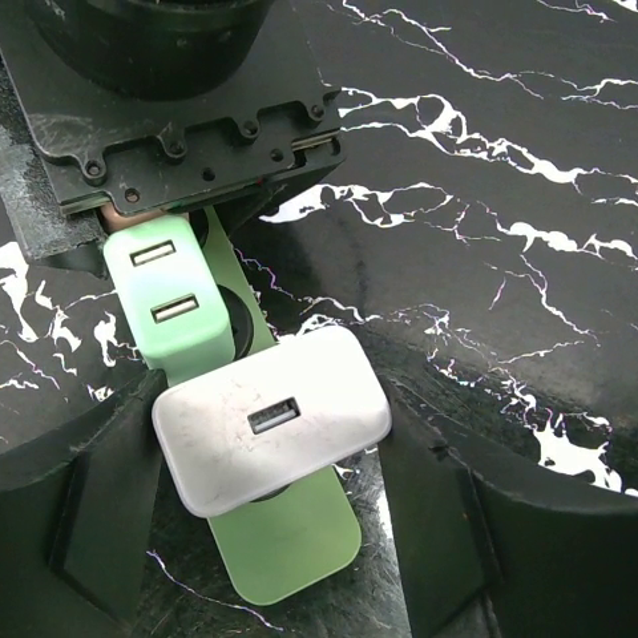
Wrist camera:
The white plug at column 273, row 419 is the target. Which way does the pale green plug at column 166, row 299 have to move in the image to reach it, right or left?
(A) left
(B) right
(B)
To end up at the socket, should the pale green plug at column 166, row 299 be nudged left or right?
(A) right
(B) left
(A)
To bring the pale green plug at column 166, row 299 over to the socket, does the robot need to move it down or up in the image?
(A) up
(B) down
(B)
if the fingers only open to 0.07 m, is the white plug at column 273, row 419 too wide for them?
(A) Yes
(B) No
(B)
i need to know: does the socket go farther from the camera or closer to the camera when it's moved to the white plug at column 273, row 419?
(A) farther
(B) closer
(B)
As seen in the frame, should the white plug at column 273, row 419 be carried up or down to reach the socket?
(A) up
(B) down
(B)
